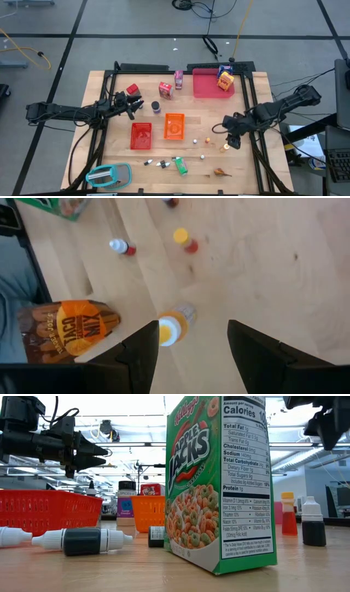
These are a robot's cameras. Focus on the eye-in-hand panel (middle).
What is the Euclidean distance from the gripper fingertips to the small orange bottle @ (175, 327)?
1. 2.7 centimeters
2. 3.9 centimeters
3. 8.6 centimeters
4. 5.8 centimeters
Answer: 4
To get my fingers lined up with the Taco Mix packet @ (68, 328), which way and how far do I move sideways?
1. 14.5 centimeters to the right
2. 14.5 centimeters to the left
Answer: 2
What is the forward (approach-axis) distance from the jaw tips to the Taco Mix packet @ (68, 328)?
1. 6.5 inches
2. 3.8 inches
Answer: 2
